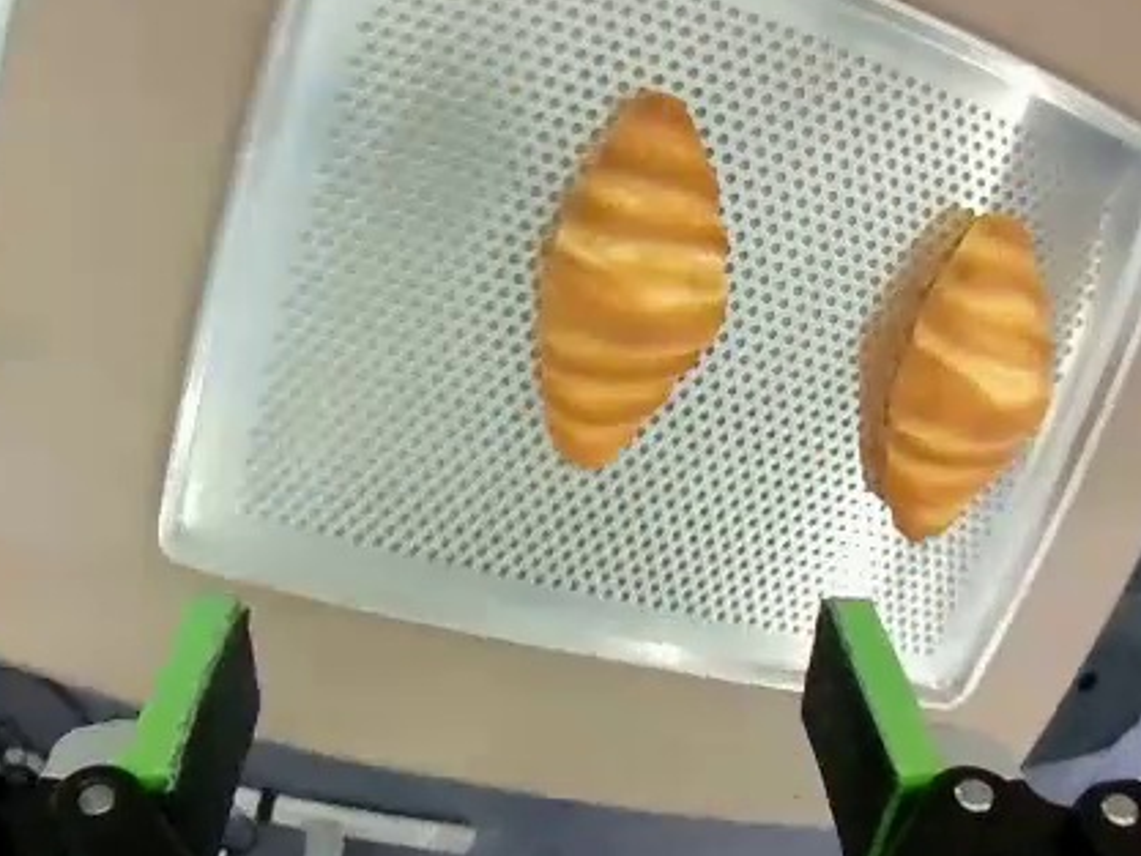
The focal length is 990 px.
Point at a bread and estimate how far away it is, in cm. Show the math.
Pixel: (630, 291)
Edges: (633, 97), (633, 438)
Size in the image = 438 - 97 = 341 px
Actual size ~ 13.0 cm
Depth = focal length * actual size / size in the image = 990 * 13.0 / 341 = 37.7 cm
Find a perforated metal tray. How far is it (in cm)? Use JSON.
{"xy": [362, 460], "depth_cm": 40.4}
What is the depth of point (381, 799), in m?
1.570
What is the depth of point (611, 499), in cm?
41.9
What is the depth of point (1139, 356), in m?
0.430
